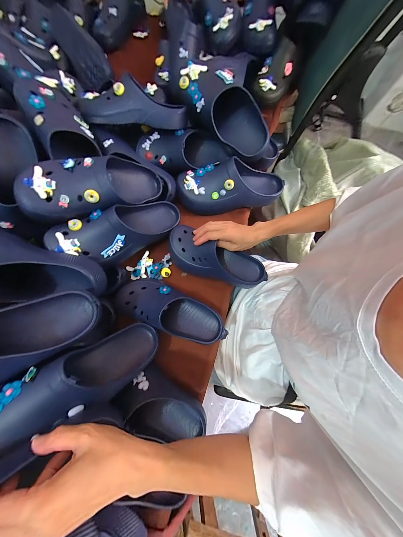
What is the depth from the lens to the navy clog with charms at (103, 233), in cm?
41.1
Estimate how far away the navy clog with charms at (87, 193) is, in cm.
38.3
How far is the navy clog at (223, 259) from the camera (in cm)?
43.7
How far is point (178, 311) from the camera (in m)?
0.350
